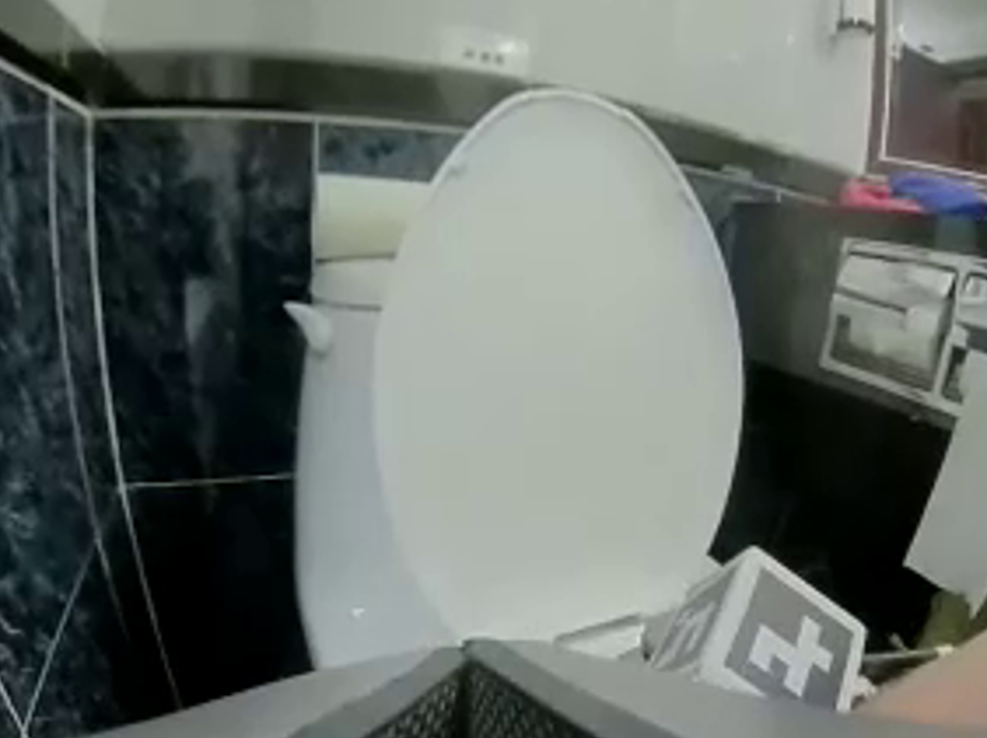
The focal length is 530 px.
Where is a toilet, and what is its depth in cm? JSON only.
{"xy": [519, 417], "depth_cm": 40.1}
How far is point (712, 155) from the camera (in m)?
0.67
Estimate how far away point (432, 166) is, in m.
0.56
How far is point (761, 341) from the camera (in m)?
0.69
